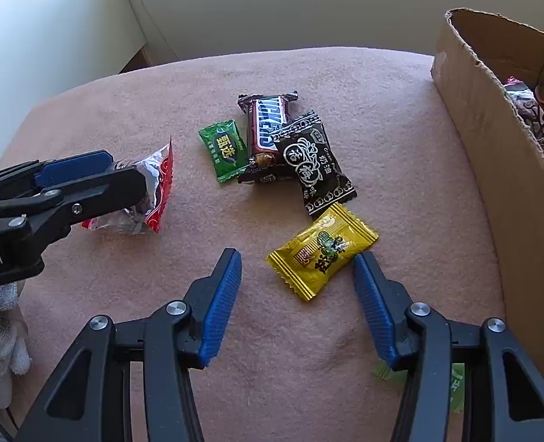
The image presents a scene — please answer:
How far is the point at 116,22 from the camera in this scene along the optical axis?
466mm

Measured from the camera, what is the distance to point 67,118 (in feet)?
0.808

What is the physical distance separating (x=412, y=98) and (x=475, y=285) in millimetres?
132

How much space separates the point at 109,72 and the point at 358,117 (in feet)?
2.148

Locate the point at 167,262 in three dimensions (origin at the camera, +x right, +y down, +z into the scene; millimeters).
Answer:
(-59, 24, 144)

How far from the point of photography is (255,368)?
0.111m

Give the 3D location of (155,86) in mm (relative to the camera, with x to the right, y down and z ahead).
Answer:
(-117, -126, 225)

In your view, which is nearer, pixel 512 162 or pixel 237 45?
pixel 512 162

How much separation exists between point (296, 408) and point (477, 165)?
0.506ft

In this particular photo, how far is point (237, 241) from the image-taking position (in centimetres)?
14.2

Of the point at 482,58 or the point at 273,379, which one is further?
the point at 482,58

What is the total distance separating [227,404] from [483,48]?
0.283m

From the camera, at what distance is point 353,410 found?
0.305 feet

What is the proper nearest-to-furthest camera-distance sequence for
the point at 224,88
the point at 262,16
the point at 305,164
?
the point at 305,164 < the point at 224,88 < the point at 262,16

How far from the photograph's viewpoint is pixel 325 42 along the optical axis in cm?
53.5

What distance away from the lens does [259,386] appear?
107 mm

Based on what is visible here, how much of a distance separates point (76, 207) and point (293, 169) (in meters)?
0.103

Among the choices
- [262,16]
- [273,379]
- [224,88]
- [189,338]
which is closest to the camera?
[189,338]

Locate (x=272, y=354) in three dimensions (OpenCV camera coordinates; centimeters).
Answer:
(-0.1, 6.1, 11.3)

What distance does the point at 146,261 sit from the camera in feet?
0.481

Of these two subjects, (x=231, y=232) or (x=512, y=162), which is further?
(x=231, y=232)

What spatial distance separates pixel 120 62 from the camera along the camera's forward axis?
0.537 meters

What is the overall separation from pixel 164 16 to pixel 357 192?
70.1cm
